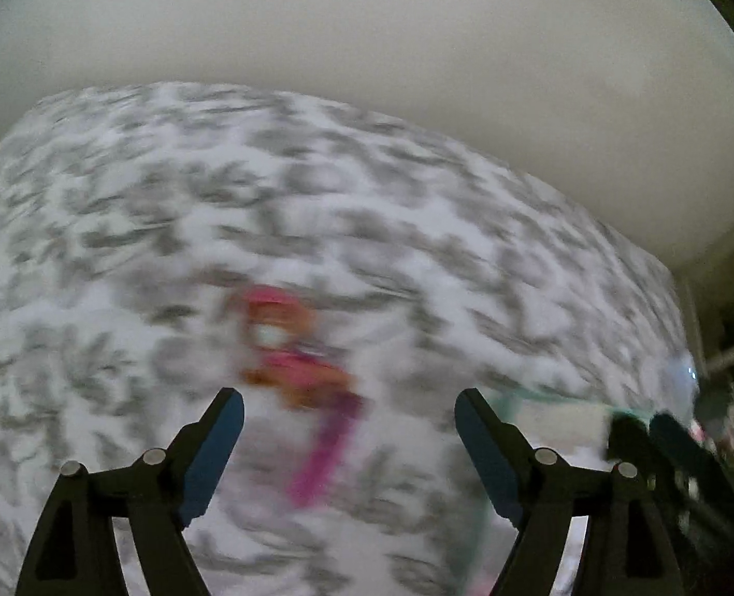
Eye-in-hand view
Query: Please tell me the depth of the point at column 123, row 169 as seen from the camera.
a. 501 mm
b. 234 mm
Result: b
Query: Compute the depth of the point at column 560, row 256 in camera coordinates.
a. 1172 mm
b. 299 mm
c. 151 mm
d. 592 mm
Result: b
Query: Estimate depth: the point at column 269, row 188.
a. 172 mm
b. 253 mm
c. 117 mm
d. 371 mm
Result: b
